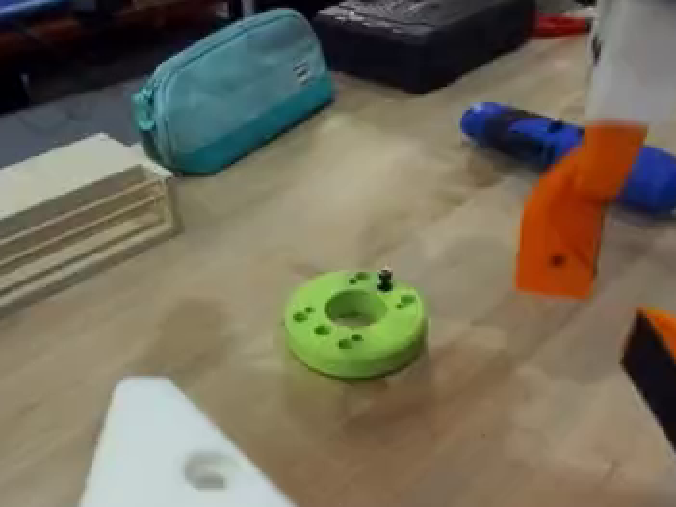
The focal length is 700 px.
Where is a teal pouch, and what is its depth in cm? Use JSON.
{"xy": [234, 91], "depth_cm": 64.2}
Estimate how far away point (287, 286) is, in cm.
49.5
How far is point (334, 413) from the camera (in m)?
0.40
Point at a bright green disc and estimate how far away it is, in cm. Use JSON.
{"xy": [357, 326], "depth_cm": 45.0}
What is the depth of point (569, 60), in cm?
80.5
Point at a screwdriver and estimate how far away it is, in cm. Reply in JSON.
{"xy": [536, 139], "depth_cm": 58.3}
